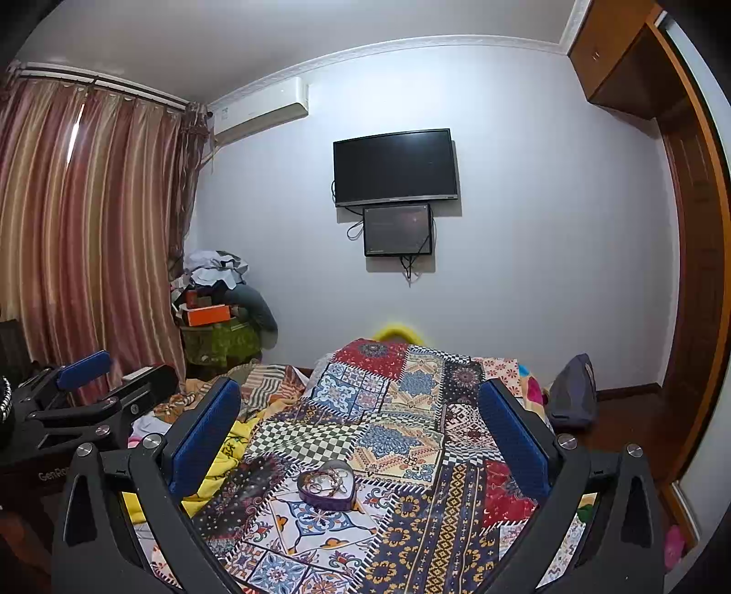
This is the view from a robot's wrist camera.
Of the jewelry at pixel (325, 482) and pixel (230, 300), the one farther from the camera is pixel (230, 300).
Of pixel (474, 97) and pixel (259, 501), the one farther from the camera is pixel (474, 97).
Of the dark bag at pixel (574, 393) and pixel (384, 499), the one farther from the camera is the dark bag at pixel (574, 393).
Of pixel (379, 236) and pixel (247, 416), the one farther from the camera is pixel (379, 236).
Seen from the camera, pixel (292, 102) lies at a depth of 153.5 cm.
